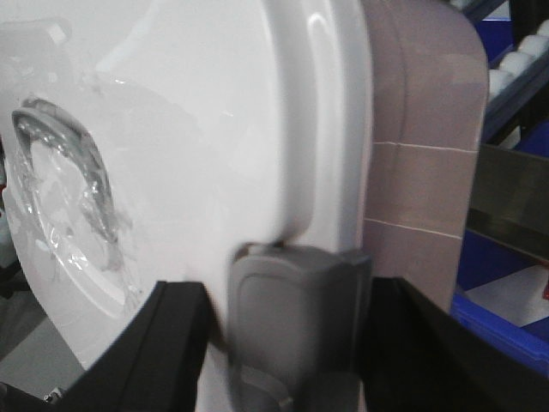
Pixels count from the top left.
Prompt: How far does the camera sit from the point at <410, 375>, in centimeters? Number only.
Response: 7.8

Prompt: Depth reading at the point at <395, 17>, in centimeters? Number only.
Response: 9.4

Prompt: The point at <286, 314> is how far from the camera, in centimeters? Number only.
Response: 8.5

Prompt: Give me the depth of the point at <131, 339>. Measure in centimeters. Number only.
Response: 8.4

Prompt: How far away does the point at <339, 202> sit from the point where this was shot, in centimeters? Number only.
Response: 8.5

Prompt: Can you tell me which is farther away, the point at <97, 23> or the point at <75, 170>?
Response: point at <75, 170>

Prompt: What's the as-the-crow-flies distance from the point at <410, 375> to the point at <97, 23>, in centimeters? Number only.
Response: 11.4

